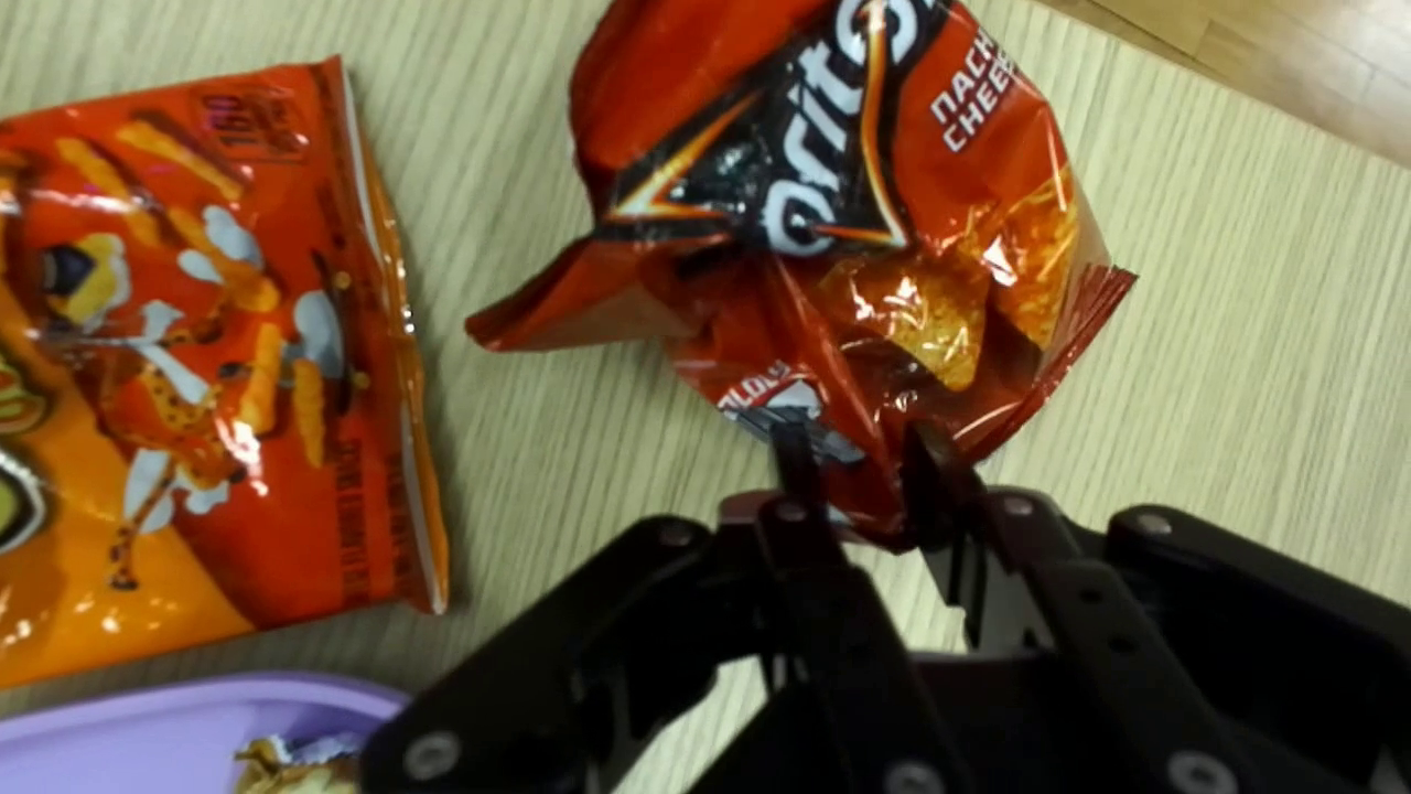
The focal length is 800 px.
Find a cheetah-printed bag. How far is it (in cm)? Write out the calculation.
Location: (222, 364)
Endpoints: (134, 93), (230, 638)
Apparent span = √((230 − 134)² + (638 − 93)²) = 553 px
Real span ≈ 10.2 cm
Depth = focal length × real span / apparent span = 800 × 10.2 / 553 = 14.8 cm
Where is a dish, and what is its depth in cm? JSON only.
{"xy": [131, 733], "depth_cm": 17.0}
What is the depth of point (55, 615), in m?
0.142
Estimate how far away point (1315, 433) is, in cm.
23.1
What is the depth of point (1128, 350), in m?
0.218
